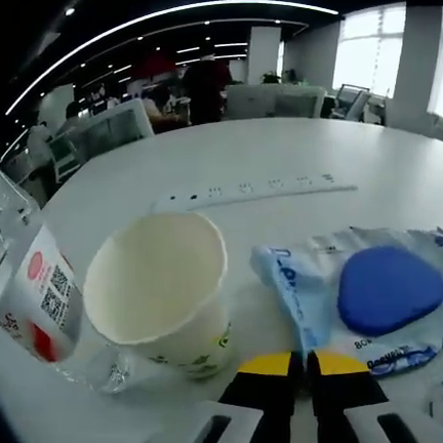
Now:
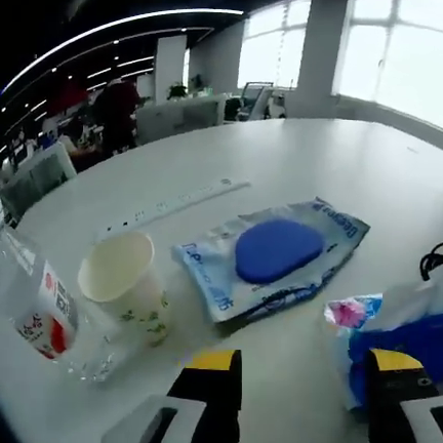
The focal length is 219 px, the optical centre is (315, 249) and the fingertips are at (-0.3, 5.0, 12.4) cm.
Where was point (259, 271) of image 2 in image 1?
[369, 316]
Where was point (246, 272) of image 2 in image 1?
[351, 314]
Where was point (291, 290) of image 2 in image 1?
[405, 353]
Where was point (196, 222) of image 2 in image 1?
[289, 219]
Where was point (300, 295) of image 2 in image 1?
[415, 362]
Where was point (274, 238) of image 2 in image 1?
[391, 272]
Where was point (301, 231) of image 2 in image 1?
[423, 270]
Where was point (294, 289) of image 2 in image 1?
[408, 352]
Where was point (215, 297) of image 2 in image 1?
[309, 346]
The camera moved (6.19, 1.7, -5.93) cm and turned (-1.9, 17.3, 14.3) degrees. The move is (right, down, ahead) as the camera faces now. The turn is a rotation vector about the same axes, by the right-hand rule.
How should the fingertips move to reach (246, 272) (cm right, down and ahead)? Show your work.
Match in image 1: (351, 314)
Lens distortion: too large to triangulate
Depth ~ 21.5 cm
Right of the camera ~ -7.0 cm
Down from the camera ~ 2.4 cm
From the fingertips = (right, down, depth) - fingertips = (-7.0, 2.4, 21.5) - (-0.3, 5.0, 12.4) = (-6.7, -2.6, 9.1) cm
Between the fingers? no
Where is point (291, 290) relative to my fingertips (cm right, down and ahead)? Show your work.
Match in image 1: (405, 353)
Lens distortion: too large to triangulate
Depth ~ 21.1 cm
Right of the camera ~ -2.3 cm
Down from the camera ~ 4.1 cm
From the fingertips = (right, down, depth) - fingertips = (-2.3, 4.1, 21.1) - (-0.3, 5.0, 12.4) = (-2.0, -0.9, 8.7) cm
Between the fingers? no
